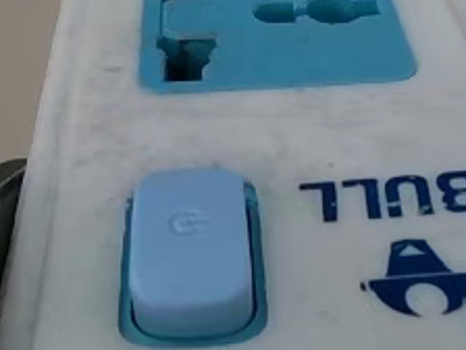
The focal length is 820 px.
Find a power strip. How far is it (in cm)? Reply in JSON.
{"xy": [313, 307], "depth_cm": 7.0}
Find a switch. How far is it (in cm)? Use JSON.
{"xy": [192, 282], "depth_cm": 6.9}
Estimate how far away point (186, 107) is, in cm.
9.2
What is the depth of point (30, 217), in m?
0.079
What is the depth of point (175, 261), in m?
0.070
